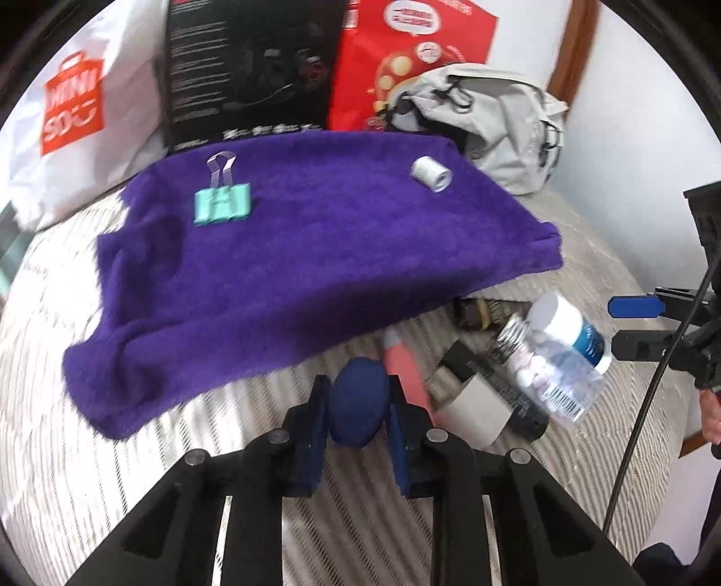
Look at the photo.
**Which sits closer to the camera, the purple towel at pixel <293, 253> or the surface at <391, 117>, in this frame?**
The purple towel at pixel <293, 253>.

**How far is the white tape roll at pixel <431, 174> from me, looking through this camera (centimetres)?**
~24.5 centimetres.

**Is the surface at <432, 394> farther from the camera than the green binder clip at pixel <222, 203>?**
No.

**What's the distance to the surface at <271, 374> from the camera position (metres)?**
~0.134 metres.

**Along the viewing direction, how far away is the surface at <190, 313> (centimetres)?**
~13.6 centimetres.

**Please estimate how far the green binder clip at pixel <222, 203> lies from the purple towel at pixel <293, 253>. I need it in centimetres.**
~7.4 centimetres.

